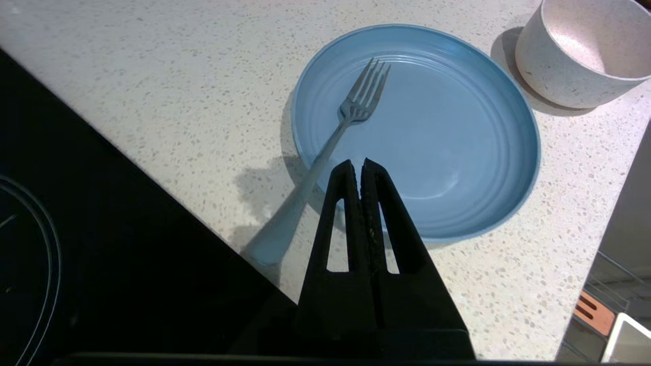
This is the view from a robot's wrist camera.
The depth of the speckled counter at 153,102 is 0.258 meters.
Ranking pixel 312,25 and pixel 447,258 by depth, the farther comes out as pixel 312,25.
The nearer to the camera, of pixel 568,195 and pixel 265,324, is pixel 265,324.
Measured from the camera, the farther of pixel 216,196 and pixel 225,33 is pixel 225,33.
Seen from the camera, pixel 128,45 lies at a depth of 0.276 meters.
